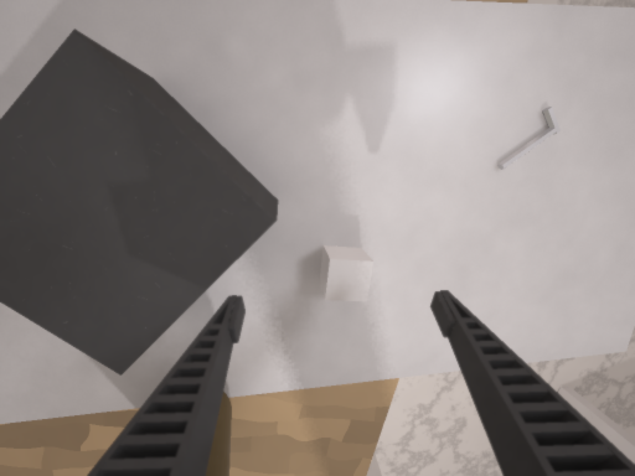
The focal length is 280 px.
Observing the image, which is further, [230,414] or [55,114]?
[230,414]

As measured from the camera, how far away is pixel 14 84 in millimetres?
148

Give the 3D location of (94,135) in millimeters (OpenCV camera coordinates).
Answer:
(-82, -38, 104)

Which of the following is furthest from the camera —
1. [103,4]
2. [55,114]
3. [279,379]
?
[279,379]

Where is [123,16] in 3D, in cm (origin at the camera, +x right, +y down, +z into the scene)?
(-10.0, -11.4, 14.6)

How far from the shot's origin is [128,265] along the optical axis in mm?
118

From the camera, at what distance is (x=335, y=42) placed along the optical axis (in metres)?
0.161

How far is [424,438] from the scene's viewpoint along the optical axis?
1185 millimetres

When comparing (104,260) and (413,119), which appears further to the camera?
(413,119)

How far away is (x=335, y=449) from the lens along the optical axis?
0.807ft

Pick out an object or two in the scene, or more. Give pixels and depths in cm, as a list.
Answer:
- box (115, 205): 11.1 cm

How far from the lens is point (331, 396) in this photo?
0.754 feet

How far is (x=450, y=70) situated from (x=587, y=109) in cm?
10.2

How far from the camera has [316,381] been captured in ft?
0.730

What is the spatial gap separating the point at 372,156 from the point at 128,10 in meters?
0.152

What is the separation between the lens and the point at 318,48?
6.32 inches

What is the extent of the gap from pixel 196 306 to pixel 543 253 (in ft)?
0.850

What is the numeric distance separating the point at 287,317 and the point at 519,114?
0.681 feet
